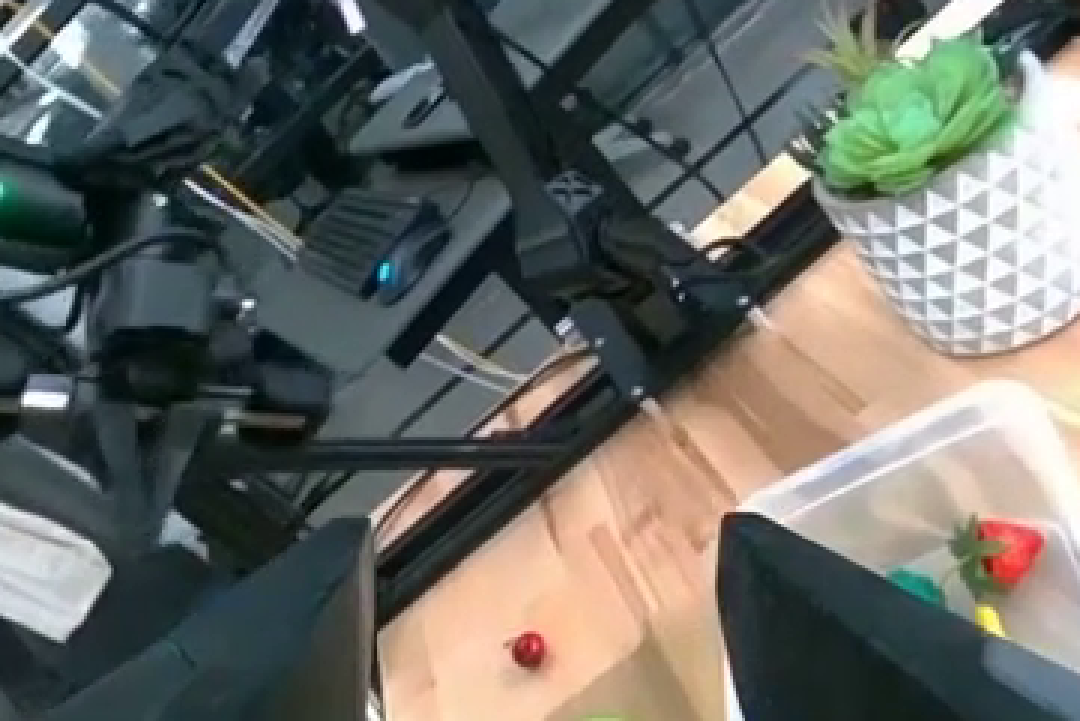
What's the small red toy strawberry at [997, 548]'s width?
0.038 m

